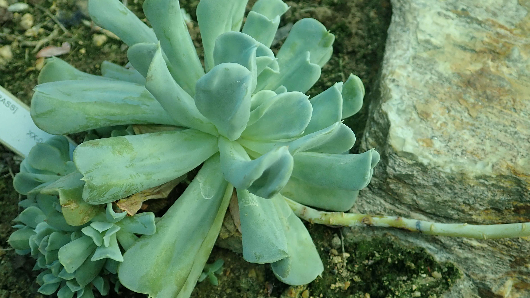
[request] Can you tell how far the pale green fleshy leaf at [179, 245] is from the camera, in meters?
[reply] It's about 0.341m away.
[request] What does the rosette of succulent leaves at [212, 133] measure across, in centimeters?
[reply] About 16.9cm.
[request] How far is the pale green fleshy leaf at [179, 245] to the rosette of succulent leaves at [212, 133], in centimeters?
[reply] 5.8cm
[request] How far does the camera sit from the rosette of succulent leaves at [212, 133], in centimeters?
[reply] The camera is 34.9cm from the rosette of succulent leaves at [212, 133].
